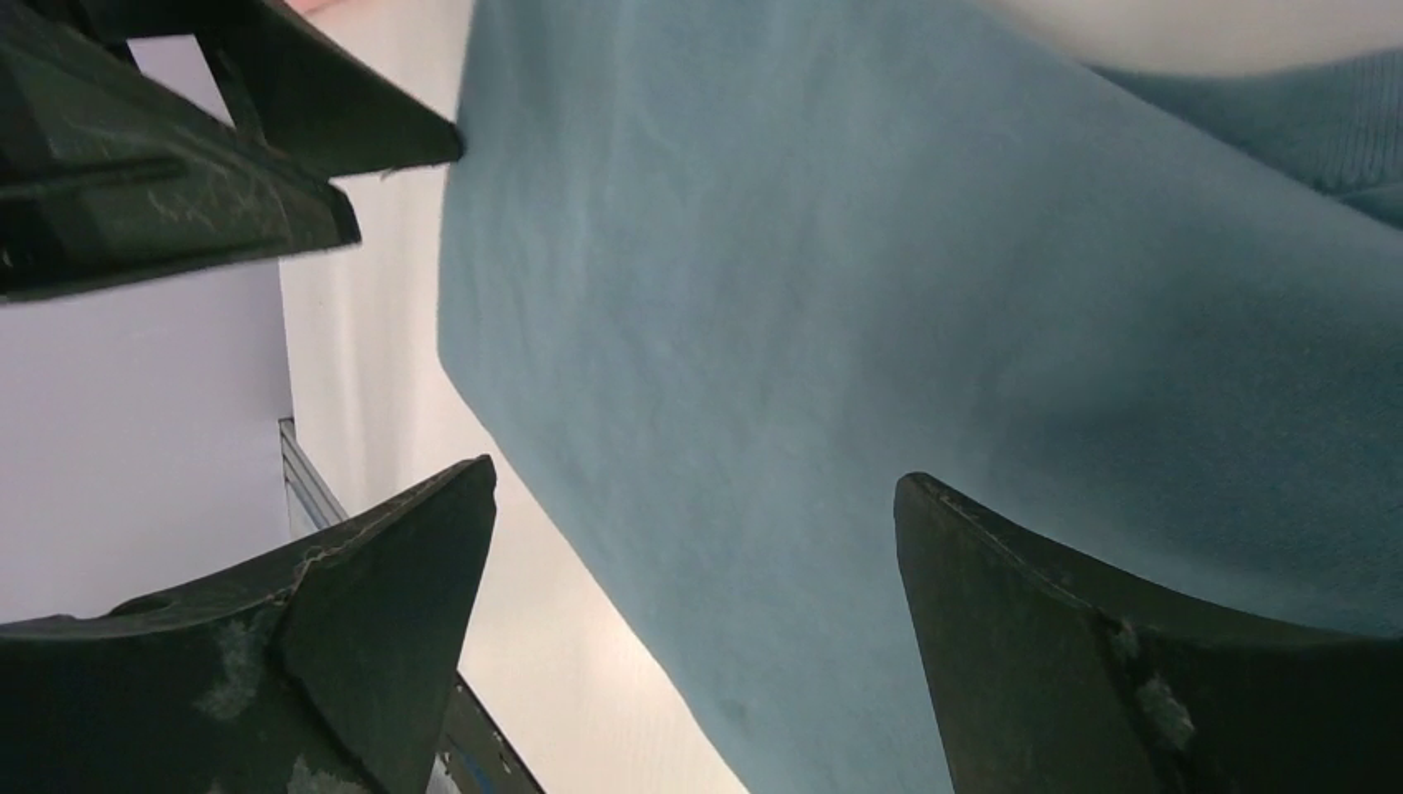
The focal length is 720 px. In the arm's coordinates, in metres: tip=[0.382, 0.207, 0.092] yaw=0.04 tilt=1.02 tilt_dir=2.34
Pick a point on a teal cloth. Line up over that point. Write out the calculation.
Teal cloth: pixel (849, 255)
Spot straight below the gripper: (888, 427)
Offset right in the image ≈ -0.014 m
Offset up in the image ≈ 0.047 m
Image right, in the arm's axes = (cos(yaw), sin(yaw)) = (cos(0.04), sin(0.04)) = (0.999, 0.040)
Image up, in the arm's axes = (-sin(yaw), cos(yaw)) = (-0.040, 0.999)
Move = offset right × image right + offset up × image up = -0.014 × (0.999, 0.040) + 0.047 × (-0.040, 0.999) = (-0.016, 0.046) m
Goal = tip + move = (0.382, 0.207) + (-0.016, 0.046) = (0.366, 0.253) m
Length of the move = √((-0.016)² + 0.046²) = 0.049 m
Lined up before moving (within 0.02 m)? 0.049 ≥ 0.02, so no
